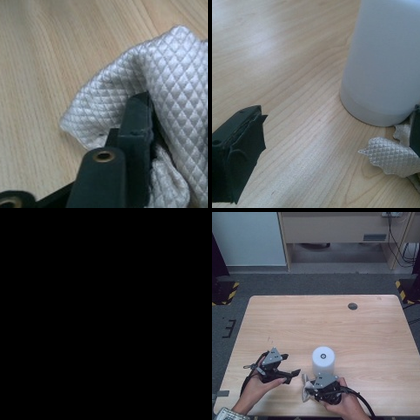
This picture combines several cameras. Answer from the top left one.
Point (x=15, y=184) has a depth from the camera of 0.124 meters.
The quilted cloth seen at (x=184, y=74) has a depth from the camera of 0.076 meters.
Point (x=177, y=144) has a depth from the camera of 0.079 meters.
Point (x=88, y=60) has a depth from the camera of 0.155 meters.
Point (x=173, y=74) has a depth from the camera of 0.077 meters.
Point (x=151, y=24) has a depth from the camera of 0.165 meters.
